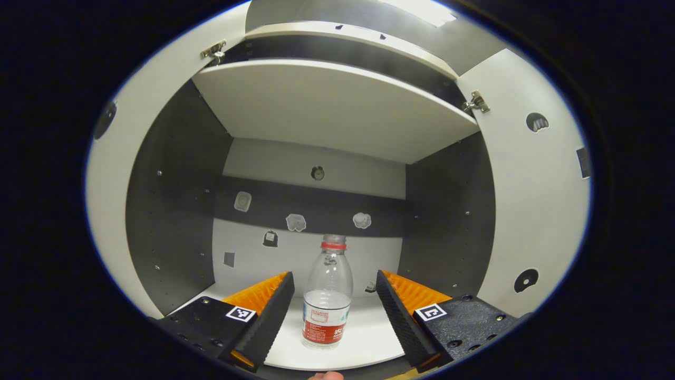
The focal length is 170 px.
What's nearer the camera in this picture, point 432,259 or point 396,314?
Point 396,314.
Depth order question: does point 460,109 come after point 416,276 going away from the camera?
No.
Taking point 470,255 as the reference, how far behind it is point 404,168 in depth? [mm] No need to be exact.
Around 249 mm.
